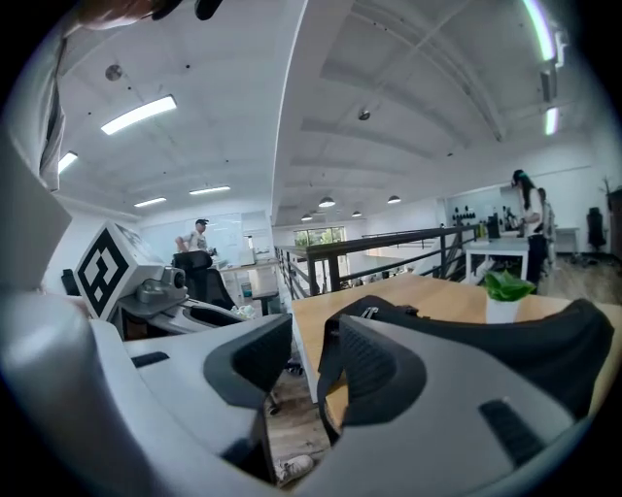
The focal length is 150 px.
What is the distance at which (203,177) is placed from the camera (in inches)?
154.78

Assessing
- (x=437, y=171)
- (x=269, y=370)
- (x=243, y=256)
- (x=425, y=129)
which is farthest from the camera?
(x=437, y=171)

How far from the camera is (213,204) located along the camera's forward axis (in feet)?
14.709

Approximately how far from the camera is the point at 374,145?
368.6cm

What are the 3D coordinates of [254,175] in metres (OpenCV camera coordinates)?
(-1.987, -2.353, 4.567)

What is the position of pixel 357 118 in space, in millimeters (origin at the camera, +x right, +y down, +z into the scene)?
(1035, -2894, 2711)

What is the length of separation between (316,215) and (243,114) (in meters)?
5.008

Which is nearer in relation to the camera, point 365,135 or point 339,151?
point 365,135

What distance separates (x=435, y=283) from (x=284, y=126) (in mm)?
1676

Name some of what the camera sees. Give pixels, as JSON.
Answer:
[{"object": "bag", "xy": [486, 334]}]

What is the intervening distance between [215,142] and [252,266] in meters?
3.139

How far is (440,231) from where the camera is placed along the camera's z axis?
4.225 feet

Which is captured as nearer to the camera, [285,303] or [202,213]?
[285,303]

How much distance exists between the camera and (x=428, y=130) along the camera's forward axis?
2782mm

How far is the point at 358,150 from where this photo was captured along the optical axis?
13.064ft

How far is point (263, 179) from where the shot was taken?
186.06 inches

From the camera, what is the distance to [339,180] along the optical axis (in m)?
5.716

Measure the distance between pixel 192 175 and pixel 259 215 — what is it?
2.639 metres
